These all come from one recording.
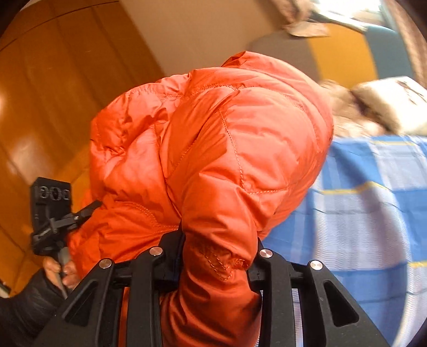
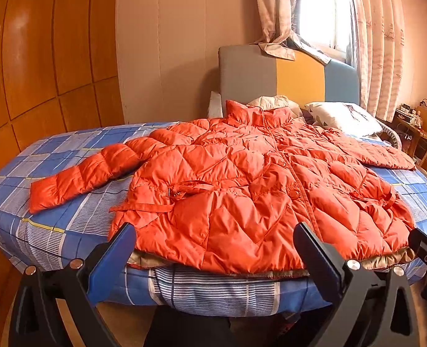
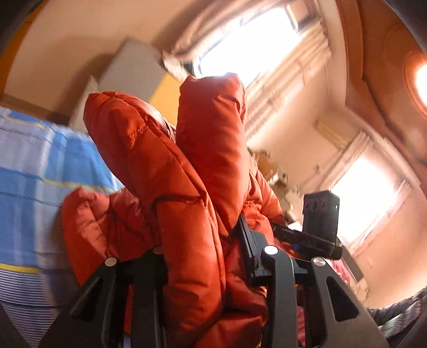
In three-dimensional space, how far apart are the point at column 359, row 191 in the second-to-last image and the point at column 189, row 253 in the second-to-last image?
0.341 m
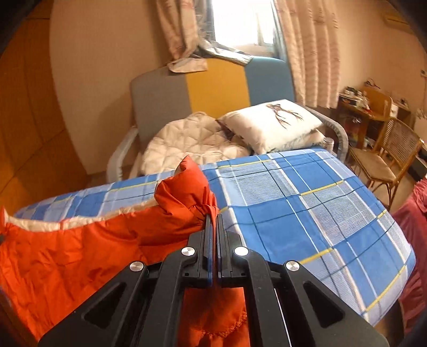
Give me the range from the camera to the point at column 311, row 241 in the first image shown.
0.214 m
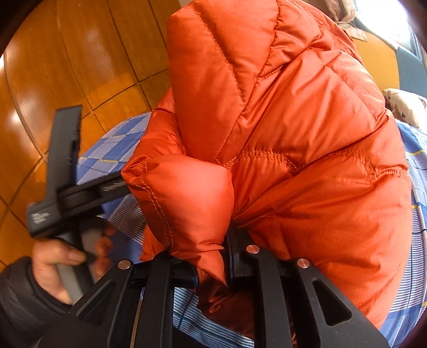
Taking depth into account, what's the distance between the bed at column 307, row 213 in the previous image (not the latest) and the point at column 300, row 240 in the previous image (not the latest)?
0.073 m
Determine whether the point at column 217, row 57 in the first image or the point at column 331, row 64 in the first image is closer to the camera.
the point at column 331, row 64 in the first image
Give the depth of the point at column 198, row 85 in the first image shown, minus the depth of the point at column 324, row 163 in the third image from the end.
-2.362 m
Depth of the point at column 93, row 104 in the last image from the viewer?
0.727 m
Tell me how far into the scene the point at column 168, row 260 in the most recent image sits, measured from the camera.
0.074 m
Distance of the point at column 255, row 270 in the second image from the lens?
0.195 m
